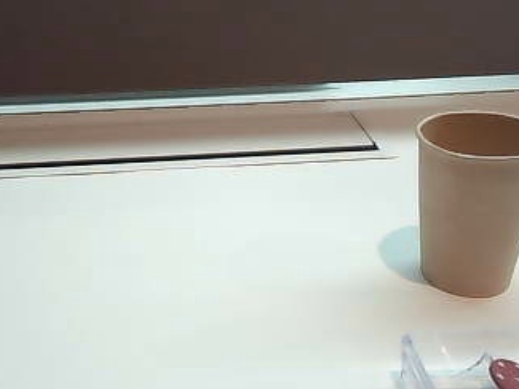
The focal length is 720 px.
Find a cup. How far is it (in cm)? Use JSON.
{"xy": [484, 160], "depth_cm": 37.6}
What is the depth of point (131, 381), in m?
0.358
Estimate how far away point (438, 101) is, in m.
0.736
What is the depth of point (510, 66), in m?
0.734
